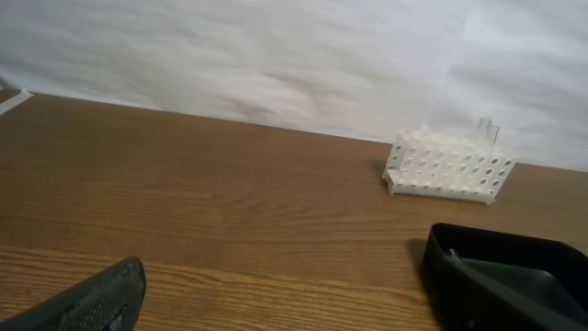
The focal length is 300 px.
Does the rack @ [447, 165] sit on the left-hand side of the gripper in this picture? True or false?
False.

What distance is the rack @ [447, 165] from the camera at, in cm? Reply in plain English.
In camera coordinates, the rack @ [447, 165] has a depth of 45.9 centimetres.

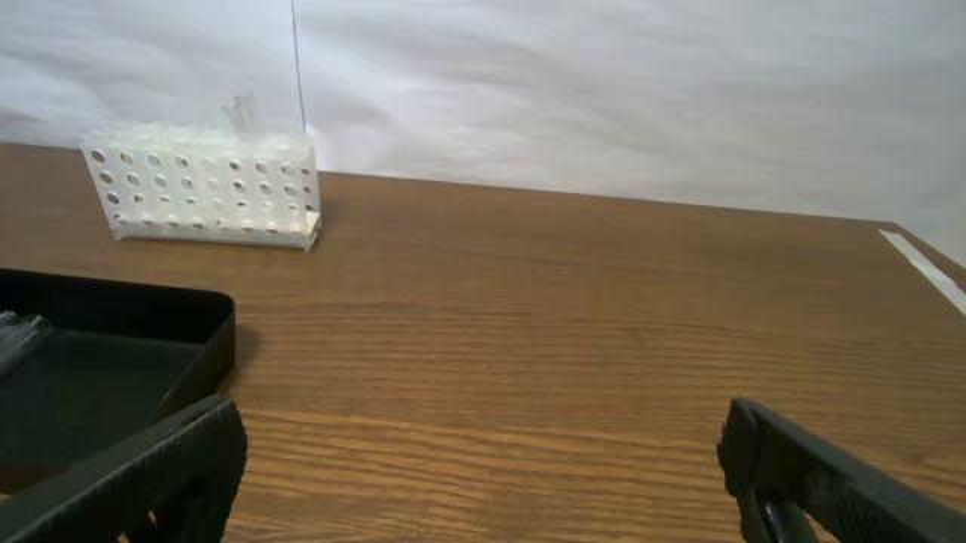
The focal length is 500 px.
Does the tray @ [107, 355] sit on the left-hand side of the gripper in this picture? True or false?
True.

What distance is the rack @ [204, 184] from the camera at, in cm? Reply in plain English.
In camera coordinates, the rack @ [204, 184] has a depth of 42.8 centimetres.

